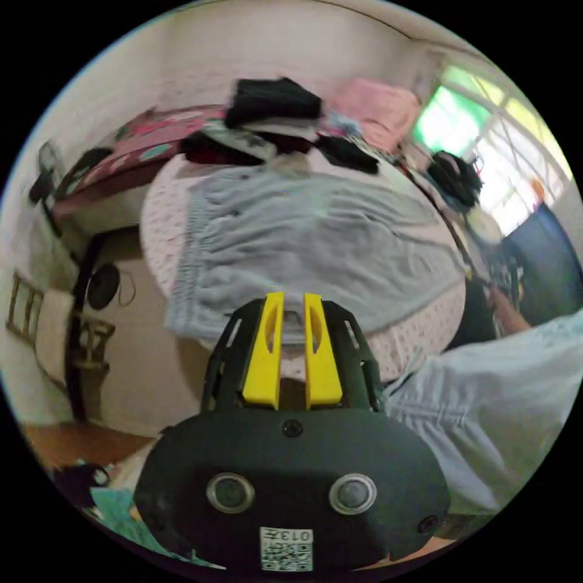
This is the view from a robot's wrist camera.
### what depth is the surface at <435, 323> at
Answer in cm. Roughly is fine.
42cm

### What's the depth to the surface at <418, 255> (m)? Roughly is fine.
0.51m

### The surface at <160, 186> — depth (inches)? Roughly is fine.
16in

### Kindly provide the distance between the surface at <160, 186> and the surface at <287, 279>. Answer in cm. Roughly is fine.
56cm

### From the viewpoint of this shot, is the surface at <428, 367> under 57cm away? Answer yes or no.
Yes

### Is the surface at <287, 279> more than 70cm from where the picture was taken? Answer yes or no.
No

